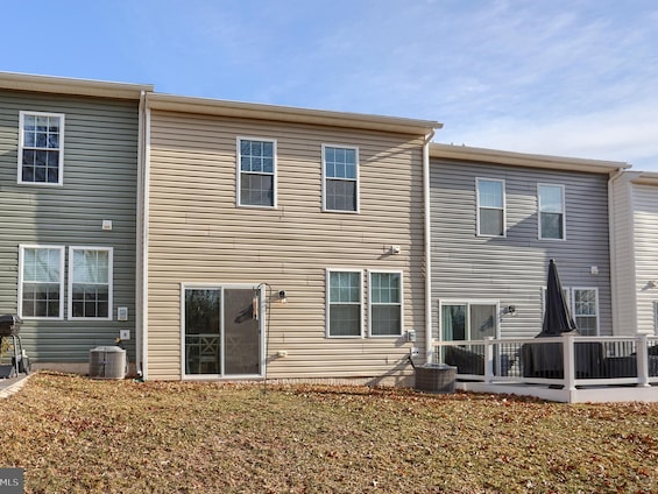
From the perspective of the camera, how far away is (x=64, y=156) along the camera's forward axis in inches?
483

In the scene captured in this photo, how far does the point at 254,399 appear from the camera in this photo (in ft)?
33.1

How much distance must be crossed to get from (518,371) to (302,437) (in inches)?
304

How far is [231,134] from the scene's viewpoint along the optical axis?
12.8m

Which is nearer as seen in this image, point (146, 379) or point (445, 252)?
point (146, 379)

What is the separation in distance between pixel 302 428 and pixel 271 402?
6.27 feet

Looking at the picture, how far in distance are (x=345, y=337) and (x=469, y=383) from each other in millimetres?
2683

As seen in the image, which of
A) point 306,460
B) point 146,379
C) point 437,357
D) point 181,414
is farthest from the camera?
point 437,357

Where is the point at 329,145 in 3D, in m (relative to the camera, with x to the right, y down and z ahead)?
(0.00, -2.15, 13.47)

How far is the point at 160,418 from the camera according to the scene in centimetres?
798

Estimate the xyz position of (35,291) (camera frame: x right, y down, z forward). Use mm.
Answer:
(-5541, 846, 11933)

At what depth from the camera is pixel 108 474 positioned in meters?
5.91

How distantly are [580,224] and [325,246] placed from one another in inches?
298

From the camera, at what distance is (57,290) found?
39.5 feet

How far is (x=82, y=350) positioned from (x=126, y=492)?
23.0 ft

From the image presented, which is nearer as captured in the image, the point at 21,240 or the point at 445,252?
the point at 21,240

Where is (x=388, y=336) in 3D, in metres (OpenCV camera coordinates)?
(1.25, 1.88, 13.51)

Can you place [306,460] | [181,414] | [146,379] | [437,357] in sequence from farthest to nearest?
1. [437,357]
2. [146,379]
3. [181,414]
4. [306,460]

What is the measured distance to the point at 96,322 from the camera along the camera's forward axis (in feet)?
39.9

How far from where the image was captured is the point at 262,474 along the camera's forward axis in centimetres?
623

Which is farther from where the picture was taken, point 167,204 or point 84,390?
point 167,204

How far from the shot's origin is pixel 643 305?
55.2 ft

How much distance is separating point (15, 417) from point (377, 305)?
7921 mm
